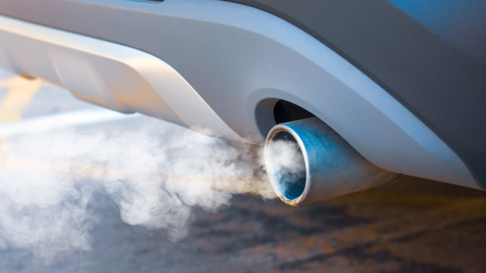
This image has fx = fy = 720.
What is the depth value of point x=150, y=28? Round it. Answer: 79 cm
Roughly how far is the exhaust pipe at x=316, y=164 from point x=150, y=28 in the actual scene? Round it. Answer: 26 cm
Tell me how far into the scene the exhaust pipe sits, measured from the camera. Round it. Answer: 67 cm
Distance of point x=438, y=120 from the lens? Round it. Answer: 61 cm
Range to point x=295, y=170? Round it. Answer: 75 cm
